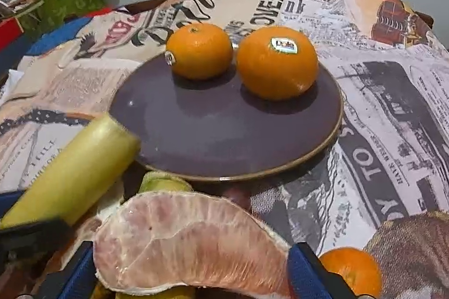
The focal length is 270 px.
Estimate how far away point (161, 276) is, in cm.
10.2
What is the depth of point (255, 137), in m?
0.193
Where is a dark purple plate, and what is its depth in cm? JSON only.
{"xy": [212, 129], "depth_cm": 20.7}
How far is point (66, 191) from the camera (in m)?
0.142
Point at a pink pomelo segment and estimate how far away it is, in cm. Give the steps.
Pixel: (162, 241)
Edge pixels: (195, 285), (205, 195)
Size in the image = sqrt((205 - 195)^2 + (285 - 195)^2) = 91 px
Actual size: about 3.9 cm
Depth = focal length * actual size / size in the image = 270 * 3.9 / 91 = 11.6 cm
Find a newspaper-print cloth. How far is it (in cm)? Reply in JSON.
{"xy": [417, 183], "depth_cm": 14.1}
